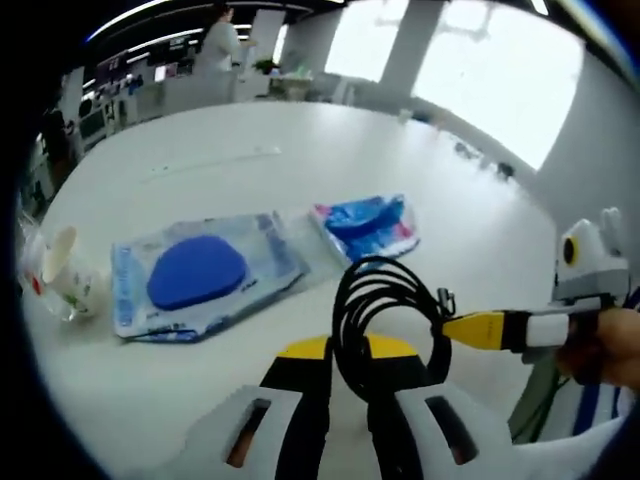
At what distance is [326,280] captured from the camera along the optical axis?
0.717 ft

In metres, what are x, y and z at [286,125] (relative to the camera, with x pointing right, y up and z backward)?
(-0.155, 0.350, -0.530)

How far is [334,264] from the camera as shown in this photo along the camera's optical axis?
0.772ft

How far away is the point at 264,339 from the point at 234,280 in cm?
6.1

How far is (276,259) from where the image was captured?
201 millimetres

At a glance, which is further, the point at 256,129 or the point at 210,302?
the point at 256,129

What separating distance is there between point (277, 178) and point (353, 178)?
0.456ft

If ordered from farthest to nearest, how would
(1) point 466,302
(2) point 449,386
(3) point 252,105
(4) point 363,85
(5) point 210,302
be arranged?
(4) point 363,85 → (3) point 252,105 → (1) point 466,302 → (5) point 210,302 → (2) point 449,386

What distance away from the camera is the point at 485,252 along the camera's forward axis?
0.33 meters

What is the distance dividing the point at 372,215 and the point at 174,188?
0.31 metres

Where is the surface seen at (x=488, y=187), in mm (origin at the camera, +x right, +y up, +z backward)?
(565, 224, -641)

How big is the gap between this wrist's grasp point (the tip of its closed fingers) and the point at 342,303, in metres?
0.02

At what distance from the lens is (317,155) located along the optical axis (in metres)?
0.42

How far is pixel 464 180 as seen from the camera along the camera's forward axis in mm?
578

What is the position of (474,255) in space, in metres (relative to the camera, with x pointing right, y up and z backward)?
(0.233, -0.016, -0.315)

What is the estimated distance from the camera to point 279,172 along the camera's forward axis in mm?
340

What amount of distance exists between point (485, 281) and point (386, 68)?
3129mm

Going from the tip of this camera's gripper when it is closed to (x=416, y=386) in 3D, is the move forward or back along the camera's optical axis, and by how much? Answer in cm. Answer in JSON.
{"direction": "back", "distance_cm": 6.2}

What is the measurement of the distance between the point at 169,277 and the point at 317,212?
0.19m

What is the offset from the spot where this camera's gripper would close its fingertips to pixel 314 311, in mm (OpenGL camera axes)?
(-21, -11, -68)

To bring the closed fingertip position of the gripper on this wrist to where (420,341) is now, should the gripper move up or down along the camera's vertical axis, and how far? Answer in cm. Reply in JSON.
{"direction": "down", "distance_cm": 4.7}

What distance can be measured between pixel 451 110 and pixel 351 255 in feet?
8.11

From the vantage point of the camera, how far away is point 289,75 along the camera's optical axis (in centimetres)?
235.1

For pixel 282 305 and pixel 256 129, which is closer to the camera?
pixel 282 305

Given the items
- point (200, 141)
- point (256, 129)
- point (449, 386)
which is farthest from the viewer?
point (256, 129)

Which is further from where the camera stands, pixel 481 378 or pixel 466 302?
pixel 466 302

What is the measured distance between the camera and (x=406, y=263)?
0.26 meters
